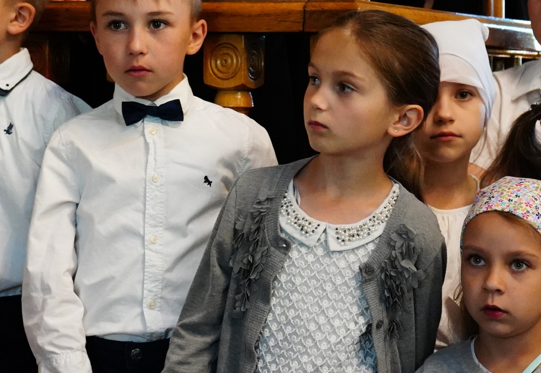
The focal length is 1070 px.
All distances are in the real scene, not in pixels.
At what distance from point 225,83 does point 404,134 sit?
53 cm

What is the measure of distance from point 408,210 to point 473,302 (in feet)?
0.93

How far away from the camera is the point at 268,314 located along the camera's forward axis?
2.17 m

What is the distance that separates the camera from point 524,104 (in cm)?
295

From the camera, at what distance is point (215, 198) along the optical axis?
244 cm

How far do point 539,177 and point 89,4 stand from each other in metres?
1.21

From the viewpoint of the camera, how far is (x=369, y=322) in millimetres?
2146

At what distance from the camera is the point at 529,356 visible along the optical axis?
2058 millimetres

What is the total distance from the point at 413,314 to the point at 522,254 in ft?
0.91

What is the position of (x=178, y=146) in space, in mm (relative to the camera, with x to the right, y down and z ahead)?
(-206, -88, 2445)

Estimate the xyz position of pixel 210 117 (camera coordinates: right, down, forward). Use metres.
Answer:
(-0.14, -0.16, 2.50)

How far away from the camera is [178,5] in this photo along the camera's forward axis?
97.3 inches

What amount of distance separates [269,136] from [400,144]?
0.48 meters

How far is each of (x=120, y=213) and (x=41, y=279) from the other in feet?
0.73

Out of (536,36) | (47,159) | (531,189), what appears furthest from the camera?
(536,36)

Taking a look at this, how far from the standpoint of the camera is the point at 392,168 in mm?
2425

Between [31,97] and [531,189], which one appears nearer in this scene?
[531,189]

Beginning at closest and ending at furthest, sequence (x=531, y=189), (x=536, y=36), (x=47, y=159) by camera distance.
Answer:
(x=531, y=189) < (x=47, y=159) < (x=536, y=36)

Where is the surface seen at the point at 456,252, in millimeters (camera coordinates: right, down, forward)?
(439, 156, 2503)

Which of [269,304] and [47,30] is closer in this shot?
[269,304]

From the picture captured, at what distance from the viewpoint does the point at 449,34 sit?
264 cm

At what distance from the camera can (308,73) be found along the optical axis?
8.77 feet

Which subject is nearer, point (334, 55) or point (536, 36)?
point (334, 55)
